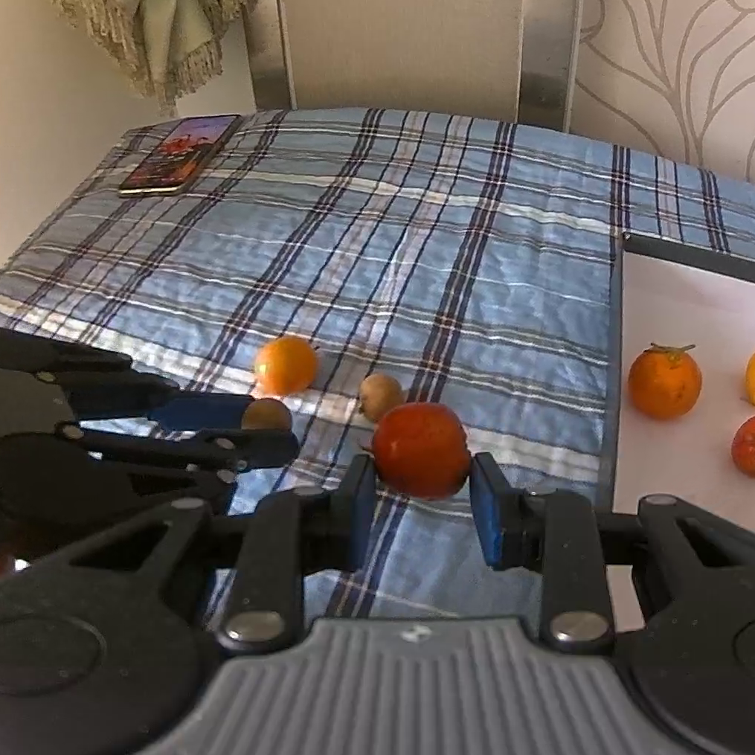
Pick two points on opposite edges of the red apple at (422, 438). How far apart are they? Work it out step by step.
True span ≈ 2.5 cm
Opposite edges: (415, 497), (427, 402)
Span in the image = √((427 − 415)² + (497 − 402)²) = 96 px
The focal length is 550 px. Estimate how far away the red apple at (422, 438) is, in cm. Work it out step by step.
Distance from the camera = focal length × true span / span in the image = 550 × 2.5 / 96 = 14.3 cm
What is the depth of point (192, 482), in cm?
16.6
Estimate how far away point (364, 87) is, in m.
0.600
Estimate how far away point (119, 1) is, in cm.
42.1
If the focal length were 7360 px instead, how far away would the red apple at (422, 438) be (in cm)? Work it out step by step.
Distance from the camera = focal length × true span / span in the image = 7360 × 2.5 / 96 = 191.7 cm
